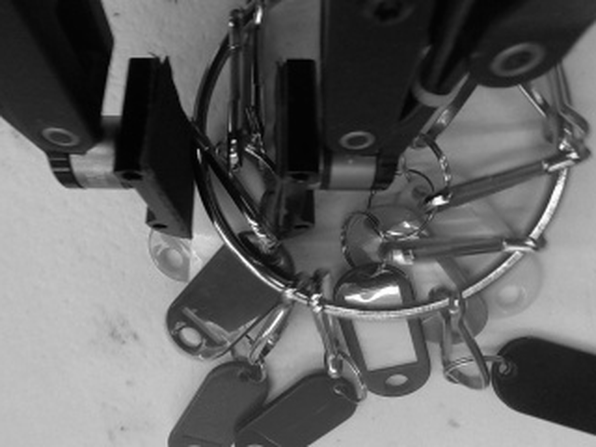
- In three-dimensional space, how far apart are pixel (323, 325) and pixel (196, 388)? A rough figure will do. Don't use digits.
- fifty-four millimetres
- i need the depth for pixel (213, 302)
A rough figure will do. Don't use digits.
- one hundred sixteen millimetres
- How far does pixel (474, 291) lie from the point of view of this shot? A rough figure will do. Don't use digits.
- one hundred nine millimetres
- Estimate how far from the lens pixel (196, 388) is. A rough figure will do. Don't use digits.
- one hundred thirty-seven millimetres
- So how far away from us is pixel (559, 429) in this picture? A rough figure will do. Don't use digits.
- one hundred twenty-seven millimetres
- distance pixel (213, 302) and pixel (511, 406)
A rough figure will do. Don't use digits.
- ninety-two millimetres
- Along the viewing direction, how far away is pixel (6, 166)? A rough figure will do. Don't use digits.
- one hundred twenty millimetres
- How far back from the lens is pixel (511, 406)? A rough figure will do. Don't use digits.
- one hundred twenty millimetres
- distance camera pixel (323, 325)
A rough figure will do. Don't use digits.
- one hundred nineteen millimetres
